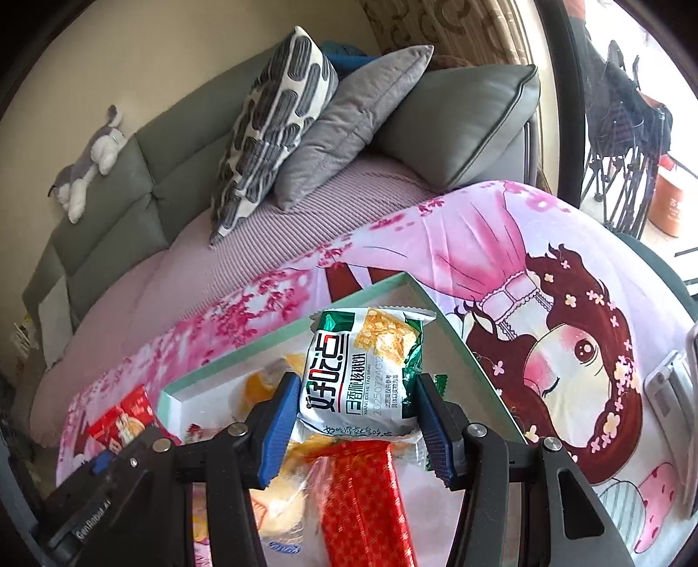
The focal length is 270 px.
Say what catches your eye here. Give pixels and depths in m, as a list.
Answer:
- red patterned pack (362,497): 0.128 m

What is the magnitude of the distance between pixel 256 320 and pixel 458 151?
0.37m

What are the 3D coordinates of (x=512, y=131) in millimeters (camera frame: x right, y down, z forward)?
(253, -282, 303)

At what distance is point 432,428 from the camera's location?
81mm

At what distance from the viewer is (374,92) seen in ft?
1.14

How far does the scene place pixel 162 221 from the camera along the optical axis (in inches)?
30.67

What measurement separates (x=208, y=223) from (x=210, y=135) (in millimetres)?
424

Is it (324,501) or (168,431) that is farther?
(168,431)

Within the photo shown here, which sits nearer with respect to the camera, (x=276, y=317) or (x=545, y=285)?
(x=545, y=285)

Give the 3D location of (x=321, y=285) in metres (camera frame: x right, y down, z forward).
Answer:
(-0.036, -0.025, 0.293)

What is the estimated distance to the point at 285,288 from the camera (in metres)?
0.31

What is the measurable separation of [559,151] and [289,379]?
95.3 centimetres

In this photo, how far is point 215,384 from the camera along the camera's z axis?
0.25 meters

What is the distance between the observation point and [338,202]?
40.8 centimetres

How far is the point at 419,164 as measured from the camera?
386 millimetres

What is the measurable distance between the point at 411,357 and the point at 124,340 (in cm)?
71.3

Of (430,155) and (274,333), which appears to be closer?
(274,333)

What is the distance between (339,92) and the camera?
0.37m
